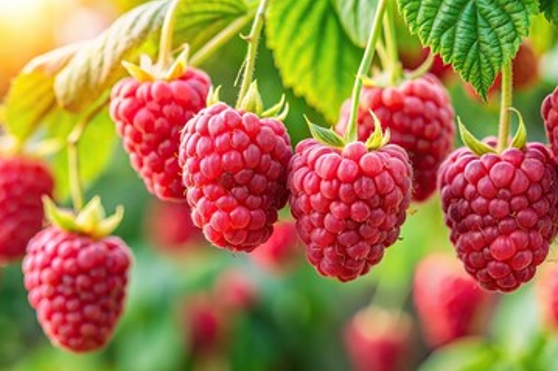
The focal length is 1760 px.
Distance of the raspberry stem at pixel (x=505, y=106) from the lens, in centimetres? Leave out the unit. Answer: 28.6
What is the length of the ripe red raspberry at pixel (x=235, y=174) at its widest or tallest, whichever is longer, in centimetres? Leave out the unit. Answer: 2.3
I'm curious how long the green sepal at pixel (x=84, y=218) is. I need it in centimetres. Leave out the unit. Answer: 1.6
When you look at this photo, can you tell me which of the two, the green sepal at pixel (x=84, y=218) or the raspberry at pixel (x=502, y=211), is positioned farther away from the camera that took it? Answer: green sepal
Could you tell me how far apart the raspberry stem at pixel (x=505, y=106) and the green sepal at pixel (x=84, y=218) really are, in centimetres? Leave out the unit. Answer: 11.1
